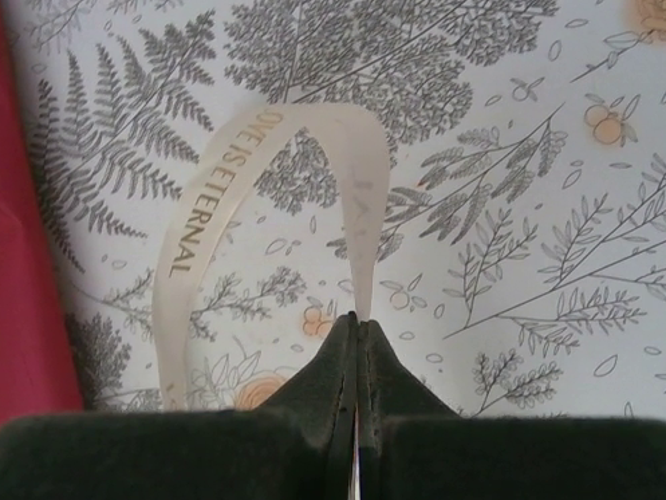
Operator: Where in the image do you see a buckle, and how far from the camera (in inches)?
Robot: I don't see any buckle in this image.
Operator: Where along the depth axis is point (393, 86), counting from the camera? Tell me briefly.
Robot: I'd estimate 8.8 inches.
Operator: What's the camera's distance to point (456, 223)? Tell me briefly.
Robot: The camera is 8.6 inches from point (456, 223).
